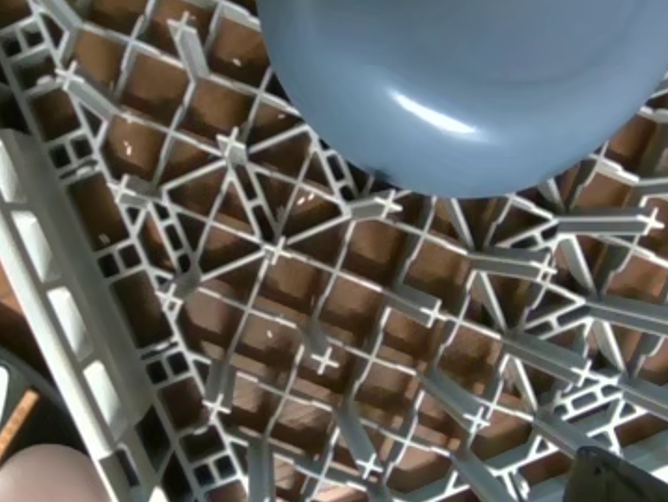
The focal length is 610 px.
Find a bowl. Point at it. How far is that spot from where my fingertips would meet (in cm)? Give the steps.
Where the fingertips would meet: pixel (256, 501), depth ~ 9.5 cm
Bowl: pixel (473, 56), depth ~ 24.4 cm
Forward = object depth - fingertip depth = 24.4 - 9.5 = 14.9 cm
Right of the fingertips ~ 8.7 cm
Down from the fingertips ~ -12.5 cm
Straight-line distance = sqrt(forward**2 + right**2 + down**2) = sqrt(14.9**2 + 8.7**2 + (-12.5)**2) = 21.3 cm
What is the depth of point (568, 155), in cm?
26.3
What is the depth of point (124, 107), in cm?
34.8
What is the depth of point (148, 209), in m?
0.344
